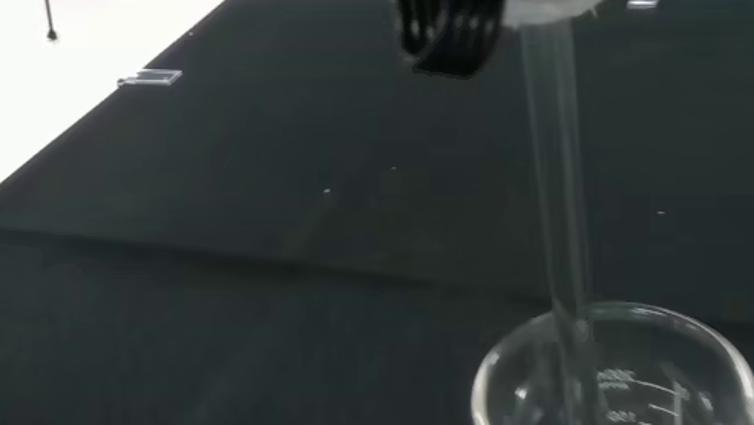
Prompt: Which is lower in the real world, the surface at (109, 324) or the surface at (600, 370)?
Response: the surface at (109, 324)

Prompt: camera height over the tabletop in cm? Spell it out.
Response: twenty-seven centimetres

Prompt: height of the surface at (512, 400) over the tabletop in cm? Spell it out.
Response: nine centimetres

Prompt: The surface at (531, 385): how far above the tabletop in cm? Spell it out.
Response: eight centimetres

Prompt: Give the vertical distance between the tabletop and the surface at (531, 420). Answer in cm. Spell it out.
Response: seven centimetres

